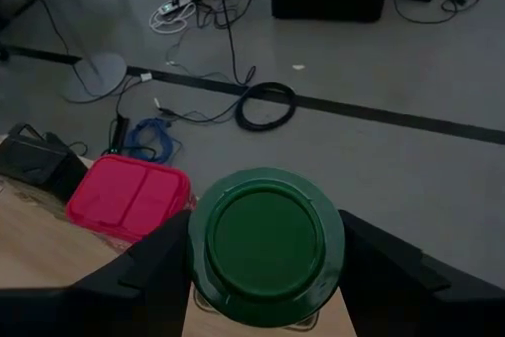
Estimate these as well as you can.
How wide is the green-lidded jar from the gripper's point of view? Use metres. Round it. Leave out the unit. 0.04
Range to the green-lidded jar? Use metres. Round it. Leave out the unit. 0.08
